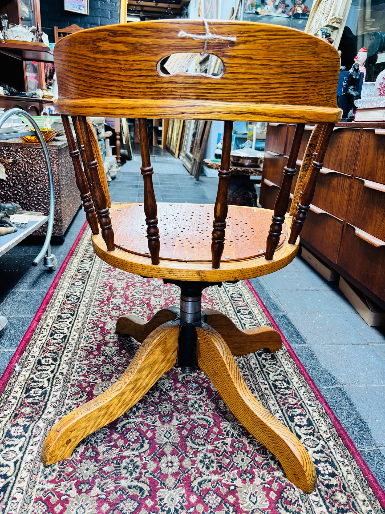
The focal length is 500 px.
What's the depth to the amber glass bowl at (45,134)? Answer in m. About 2.537 metres
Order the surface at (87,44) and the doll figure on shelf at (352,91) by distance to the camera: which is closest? The surface at (87,44)
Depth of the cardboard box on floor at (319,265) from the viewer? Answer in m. About 2.494 metres
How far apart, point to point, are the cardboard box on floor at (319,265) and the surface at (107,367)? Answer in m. About 1.271 metres
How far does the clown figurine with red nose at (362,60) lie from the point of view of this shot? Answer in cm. About 236.7 centimetres
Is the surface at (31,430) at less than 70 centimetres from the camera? No
